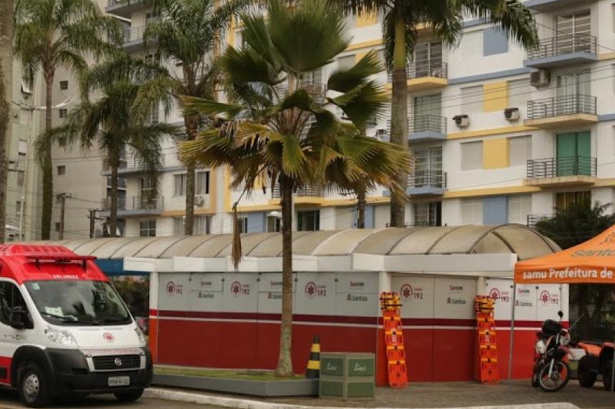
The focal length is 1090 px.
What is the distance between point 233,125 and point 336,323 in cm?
605

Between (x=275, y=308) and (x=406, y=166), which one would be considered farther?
(x=275, y=308)

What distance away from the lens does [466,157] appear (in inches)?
2000

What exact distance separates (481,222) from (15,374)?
34.1m

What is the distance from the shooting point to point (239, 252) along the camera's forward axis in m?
20.3

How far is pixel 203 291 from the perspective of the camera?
27.0 meters

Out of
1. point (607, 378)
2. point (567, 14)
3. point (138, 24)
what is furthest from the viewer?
point (138, 24)

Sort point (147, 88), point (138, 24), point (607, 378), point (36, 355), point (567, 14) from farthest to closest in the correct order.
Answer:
1. point (138, 24)
2. point (567, 14)
3. point (147, 88)
4. point (607, 378)
5. point (36, 355)

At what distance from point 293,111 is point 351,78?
122 centimetres

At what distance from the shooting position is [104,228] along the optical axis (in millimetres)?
69283

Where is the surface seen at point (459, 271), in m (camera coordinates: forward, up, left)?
(22.14, -1.37, -3.10)

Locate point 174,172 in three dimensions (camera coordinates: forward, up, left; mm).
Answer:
(64284, 1894, 7842)

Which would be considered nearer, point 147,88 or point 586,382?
point 586,382

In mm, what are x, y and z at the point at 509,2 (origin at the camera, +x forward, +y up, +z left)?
(28395, 5264, -5256)

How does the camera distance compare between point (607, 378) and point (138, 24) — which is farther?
point (138, 24)

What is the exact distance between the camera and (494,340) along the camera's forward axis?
939 inches

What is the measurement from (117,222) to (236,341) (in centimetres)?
4586

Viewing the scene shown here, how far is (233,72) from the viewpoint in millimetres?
19323

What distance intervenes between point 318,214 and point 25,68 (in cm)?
1657

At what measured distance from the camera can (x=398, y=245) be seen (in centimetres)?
2446

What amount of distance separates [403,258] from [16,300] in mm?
8127

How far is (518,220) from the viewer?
1922 inches

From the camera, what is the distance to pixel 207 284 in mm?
26921
